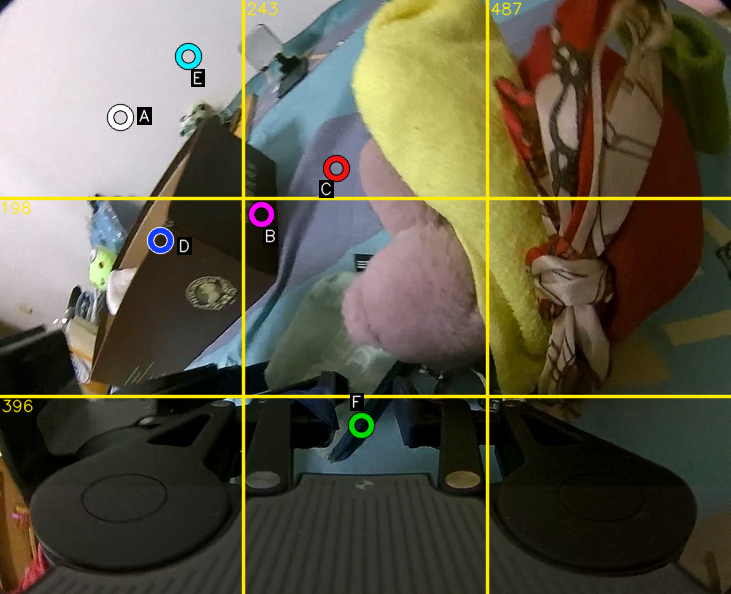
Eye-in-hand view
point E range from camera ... 48.3 cm
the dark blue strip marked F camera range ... 15.5 cm
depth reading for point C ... 27.1 cm
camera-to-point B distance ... 29.5 cm
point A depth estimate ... 54.4 cm
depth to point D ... 19.6 cm
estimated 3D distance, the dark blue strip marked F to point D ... 17.3 cm
